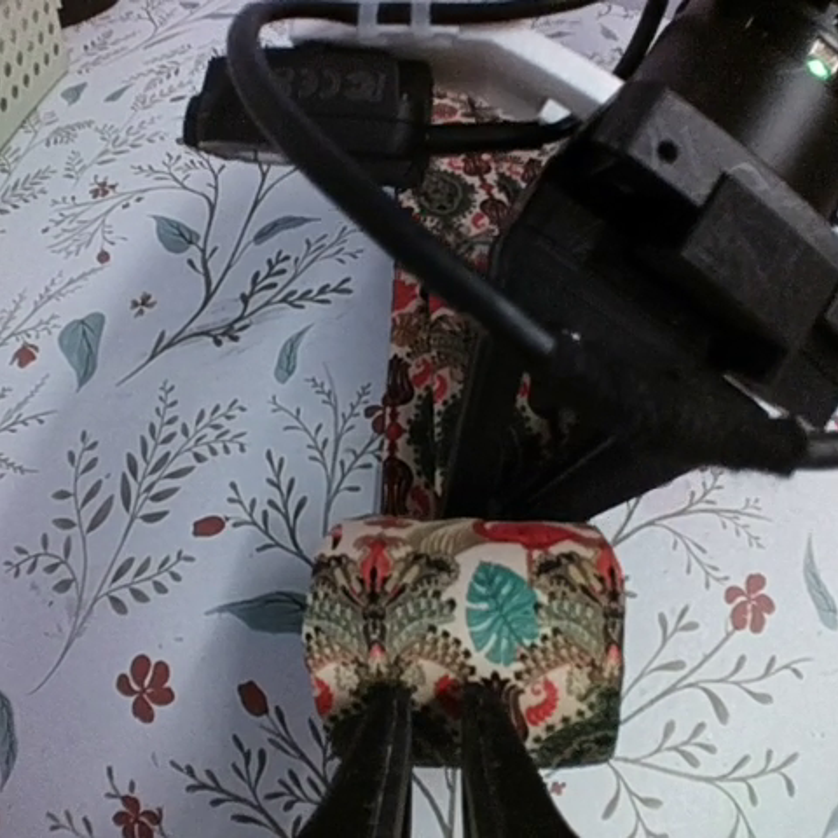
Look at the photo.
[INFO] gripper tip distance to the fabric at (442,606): 2 centimetres
